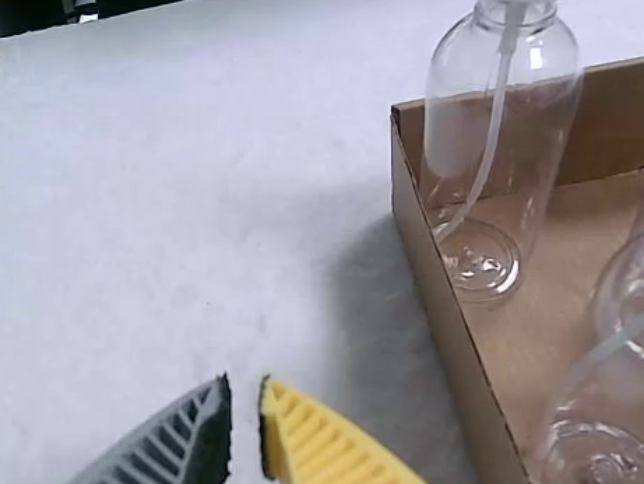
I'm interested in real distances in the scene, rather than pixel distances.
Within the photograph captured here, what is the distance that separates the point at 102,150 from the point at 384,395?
193mm

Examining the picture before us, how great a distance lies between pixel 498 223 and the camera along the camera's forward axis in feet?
0.686

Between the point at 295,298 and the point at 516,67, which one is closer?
the point at 516,67

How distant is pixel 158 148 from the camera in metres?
0.309

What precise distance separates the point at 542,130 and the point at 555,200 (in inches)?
3.17

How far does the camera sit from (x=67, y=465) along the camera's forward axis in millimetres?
204

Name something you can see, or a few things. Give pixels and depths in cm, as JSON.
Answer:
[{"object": "standing bottles", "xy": [498, 121], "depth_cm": 17.6}, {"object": "cardboard box", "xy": [456, 343], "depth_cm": 18.2}, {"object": "counter", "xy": [38, 217], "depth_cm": 28.6}]

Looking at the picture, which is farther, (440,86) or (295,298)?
(295,298)

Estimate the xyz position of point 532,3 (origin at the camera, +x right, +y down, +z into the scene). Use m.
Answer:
(0.053, -0.060, 0.167)

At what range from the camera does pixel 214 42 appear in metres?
0.364

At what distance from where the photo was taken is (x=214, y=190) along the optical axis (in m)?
0.284

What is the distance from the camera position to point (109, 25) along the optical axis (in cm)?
39.1

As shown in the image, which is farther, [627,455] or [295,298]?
[295,298]

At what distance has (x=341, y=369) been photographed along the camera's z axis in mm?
217

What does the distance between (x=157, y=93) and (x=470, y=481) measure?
25.2 centimetres

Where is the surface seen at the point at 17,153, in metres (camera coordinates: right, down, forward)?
(-0.158, -0.046, 0.320)

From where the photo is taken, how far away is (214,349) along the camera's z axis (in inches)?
8.99

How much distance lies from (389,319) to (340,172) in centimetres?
8.0
